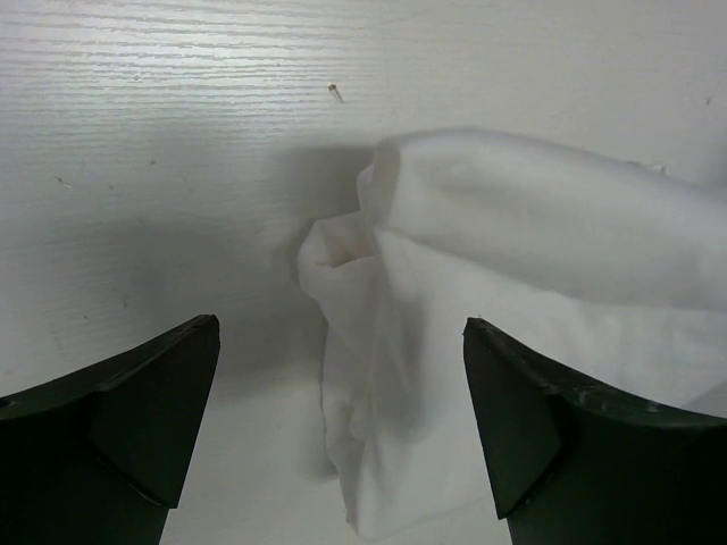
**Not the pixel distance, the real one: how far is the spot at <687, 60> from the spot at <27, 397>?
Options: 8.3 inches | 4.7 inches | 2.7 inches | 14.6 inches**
14.6 inches

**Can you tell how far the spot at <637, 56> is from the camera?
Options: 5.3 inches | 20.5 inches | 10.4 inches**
10.4 inches

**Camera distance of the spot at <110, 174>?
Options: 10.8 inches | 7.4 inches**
7.4 inches

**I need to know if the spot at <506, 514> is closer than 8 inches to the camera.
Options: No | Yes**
Yes

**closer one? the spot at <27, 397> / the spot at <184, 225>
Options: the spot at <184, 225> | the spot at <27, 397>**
the spot at <27, 397>

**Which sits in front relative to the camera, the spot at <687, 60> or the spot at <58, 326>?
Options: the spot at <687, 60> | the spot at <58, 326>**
the spot at <58, 326>

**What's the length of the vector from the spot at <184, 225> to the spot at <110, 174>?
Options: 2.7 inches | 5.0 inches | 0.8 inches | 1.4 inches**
1.4 inches

